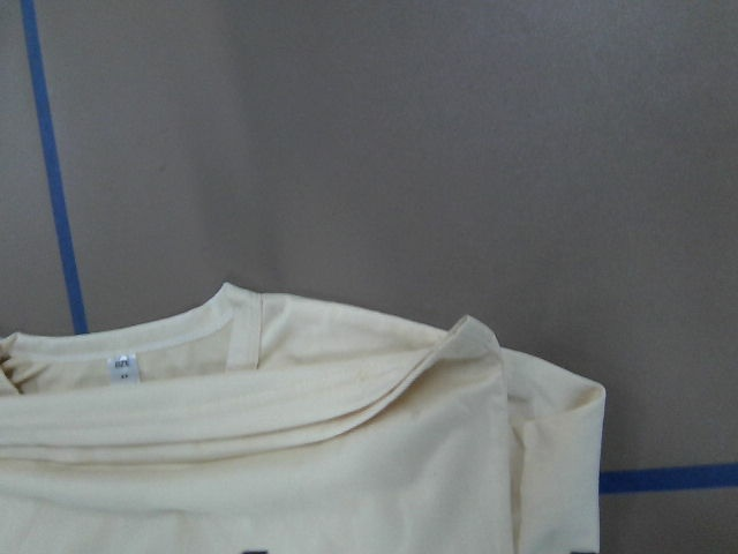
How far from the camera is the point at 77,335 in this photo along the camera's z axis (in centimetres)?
30.8

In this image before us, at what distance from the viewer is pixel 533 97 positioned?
9.29 inches

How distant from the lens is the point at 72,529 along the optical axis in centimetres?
30.7

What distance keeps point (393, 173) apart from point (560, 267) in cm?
8.8

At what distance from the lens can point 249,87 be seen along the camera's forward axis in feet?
0.905

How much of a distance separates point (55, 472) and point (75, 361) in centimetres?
6.7

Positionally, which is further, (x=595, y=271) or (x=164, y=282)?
(x=164, y=282)

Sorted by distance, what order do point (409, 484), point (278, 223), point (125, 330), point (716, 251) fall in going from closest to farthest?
1. point (716, 251)
2. point (409, 484)
3. point (278, 223)
4. point (125, 330)

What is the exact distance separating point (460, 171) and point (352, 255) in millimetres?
65

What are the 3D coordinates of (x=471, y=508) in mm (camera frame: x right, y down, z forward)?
(44, 103, 235)

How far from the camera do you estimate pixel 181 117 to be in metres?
0.288

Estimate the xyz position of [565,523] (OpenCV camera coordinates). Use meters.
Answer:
(0.082, 0.104, 0.224)

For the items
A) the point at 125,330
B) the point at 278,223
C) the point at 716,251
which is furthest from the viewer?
the point at 125,330

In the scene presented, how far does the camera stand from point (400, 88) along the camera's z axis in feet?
0.831

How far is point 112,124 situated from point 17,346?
0.480 feet

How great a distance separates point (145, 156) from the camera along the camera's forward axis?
295 millimetres

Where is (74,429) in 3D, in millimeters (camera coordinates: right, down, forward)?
(-169, 88, 303)

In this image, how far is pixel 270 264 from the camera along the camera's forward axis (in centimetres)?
27.4

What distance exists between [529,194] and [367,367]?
109 millimetres

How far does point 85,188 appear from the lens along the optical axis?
0.307 meters

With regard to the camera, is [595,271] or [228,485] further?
[228,485]

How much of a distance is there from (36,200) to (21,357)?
9.5 centimetres

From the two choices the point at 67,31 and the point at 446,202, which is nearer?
the point at 446,202
